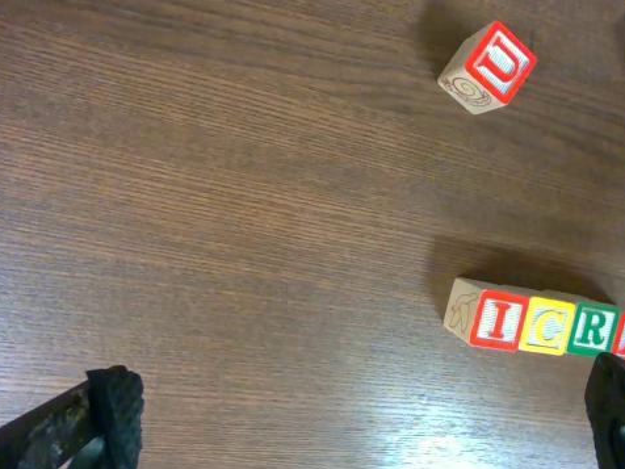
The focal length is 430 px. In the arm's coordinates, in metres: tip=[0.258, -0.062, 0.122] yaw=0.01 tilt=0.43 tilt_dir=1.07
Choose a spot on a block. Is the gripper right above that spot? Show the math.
Block: at (489, 67)
Where the gripper would land: (294, 279)
Gap right in the image ≈ 0.091 m
Gap up in the image ≈ 0.108 m
Image right, in the arm's axes = (cos(yaw), sin(yaw)) = (cos(0.01), sin(0.01)) = (1.000, 0.010)
Image up, in the arm's axes = (-sin(yaw), cos(yaw)) = (-0.010, 1.000)
Move = gap right × image right + gap up × image up = 0.091 × (1.000, 0.010) + 0.108 × (-0.010, 1.000) = (0.090, 0.109) m
Goal = tip + move = (0.258, -0.062) + (0.090, 0.109) = (0.348, 0.047) m
Length of the move = √(0.090² + 0.109²) = 0.141 m
Lined up (within 0.02 m)? 0.141 ≥ 0.02, so no
